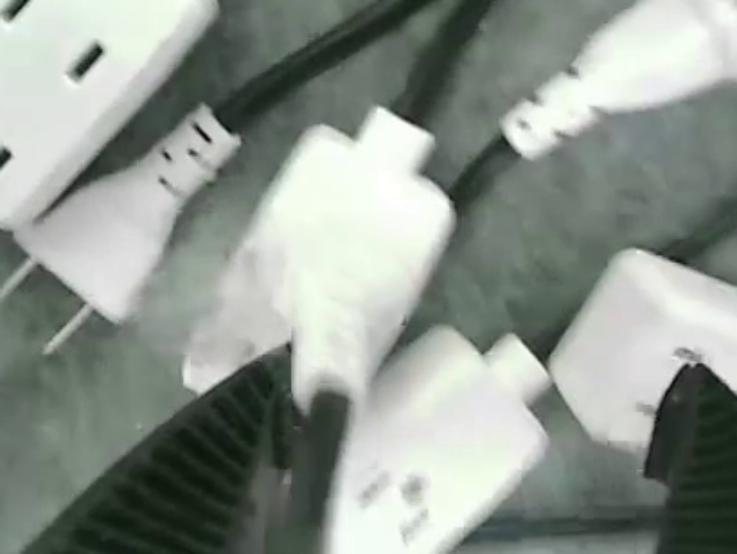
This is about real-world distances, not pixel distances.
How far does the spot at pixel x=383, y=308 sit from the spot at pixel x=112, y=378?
6.1 cm
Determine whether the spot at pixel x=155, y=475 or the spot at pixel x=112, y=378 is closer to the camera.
the spot at pixel x=155, y=475
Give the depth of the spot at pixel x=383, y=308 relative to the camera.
13.0 cm
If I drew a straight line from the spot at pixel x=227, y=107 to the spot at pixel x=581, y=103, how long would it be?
5.9 cm
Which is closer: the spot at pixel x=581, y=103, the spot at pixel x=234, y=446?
the spot at pixel x=234, y=446
